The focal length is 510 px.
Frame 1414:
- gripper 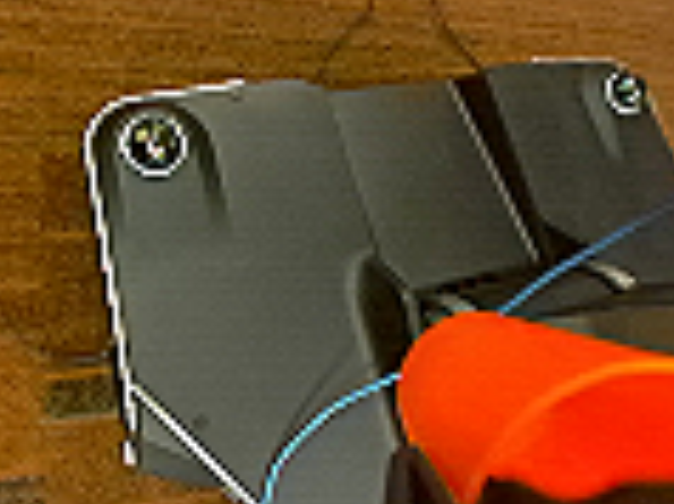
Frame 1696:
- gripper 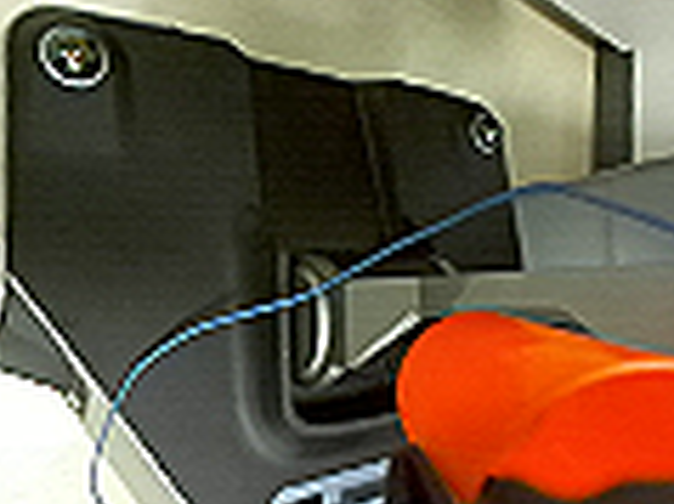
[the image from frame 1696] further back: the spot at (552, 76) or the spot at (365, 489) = The spot at (552, 76).
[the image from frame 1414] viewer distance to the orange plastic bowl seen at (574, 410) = 0.147 m.
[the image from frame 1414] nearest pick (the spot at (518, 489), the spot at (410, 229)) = The spot at (518, 489).
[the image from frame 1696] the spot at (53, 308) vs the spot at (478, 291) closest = The spot at (478, 291).
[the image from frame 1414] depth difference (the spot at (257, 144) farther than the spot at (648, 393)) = 0.346 m.
